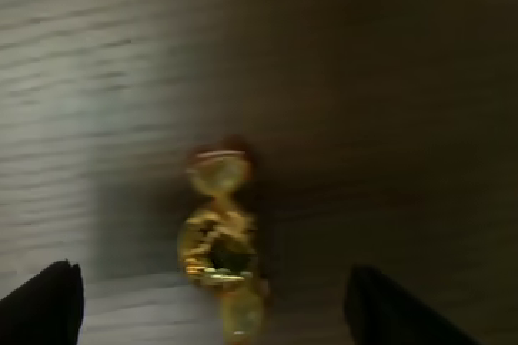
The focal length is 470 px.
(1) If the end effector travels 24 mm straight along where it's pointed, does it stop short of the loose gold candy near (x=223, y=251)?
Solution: no
